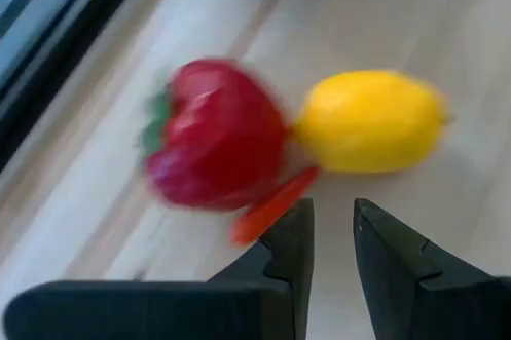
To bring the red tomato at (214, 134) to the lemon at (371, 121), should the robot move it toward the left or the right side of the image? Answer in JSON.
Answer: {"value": "right"}
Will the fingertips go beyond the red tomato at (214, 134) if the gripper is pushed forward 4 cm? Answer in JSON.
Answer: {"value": true}
